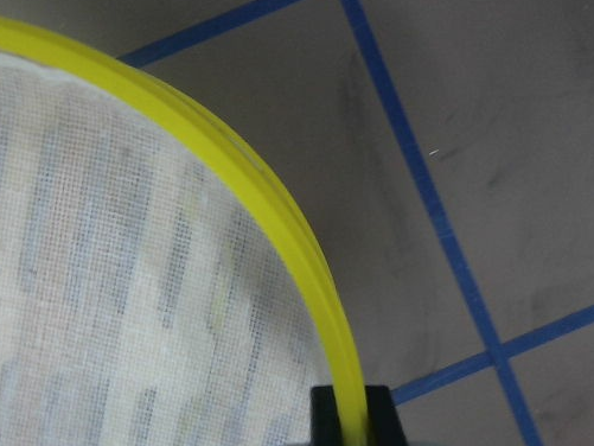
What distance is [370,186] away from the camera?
1.025 ft

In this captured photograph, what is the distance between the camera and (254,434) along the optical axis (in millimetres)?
178

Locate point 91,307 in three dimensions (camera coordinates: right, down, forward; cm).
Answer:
(-7.0, 2.9, 18.9)

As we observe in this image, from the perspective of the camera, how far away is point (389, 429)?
0.131 m

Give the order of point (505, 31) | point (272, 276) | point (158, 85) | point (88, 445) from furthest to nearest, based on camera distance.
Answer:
1. point (505, 31)
2. point (88, 445)
3. point (272, 276)
4. point (158, 85)

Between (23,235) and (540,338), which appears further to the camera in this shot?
(540,338)

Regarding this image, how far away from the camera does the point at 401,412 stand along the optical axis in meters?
0.321

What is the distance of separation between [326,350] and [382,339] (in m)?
0.197

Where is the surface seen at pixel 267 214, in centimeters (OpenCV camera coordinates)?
(-0.7, -0.2, 12.6)

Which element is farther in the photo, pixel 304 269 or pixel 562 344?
pixel 562 344

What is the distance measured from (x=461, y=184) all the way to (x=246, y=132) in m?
0.127

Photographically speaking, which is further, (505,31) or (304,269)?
(505,31)

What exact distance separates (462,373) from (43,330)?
231mm

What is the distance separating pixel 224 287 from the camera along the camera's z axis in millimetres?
177

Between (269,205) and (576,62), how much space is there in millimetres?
262

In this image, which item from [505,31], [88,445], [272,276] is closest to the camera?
[272,276]

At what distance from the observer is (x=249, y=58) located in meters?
0.308

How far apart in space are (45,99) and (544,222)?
0.873 ft

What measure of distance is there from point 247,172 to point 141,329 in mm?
88

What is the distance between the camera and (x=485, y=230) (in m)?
0.314

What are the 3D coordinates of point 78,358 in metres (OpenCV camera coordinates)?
(-0.076, 0.047, 0.193)

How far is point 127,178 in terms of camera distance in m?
0.176

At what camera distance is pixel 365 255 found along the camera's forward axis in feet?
1.034
